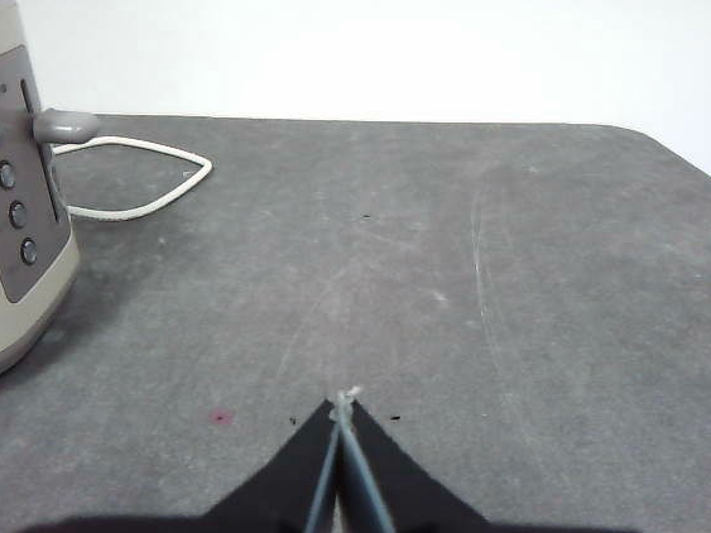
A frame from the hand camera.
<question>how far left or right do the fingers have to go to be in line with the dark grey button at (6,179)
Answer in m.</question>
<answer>left: 0.165 metres</answer>
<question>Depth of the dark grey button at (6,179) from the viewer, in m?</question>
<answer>0.276 metres</answer>
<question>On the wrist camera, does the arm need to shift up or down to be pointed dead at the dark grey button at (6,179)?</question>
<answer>up</answer>
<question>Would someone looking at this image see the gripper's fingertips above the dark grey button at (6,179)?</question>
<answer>no</answer>
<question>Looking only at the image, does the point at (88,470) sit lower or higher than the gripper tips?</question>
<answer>lower</answer>
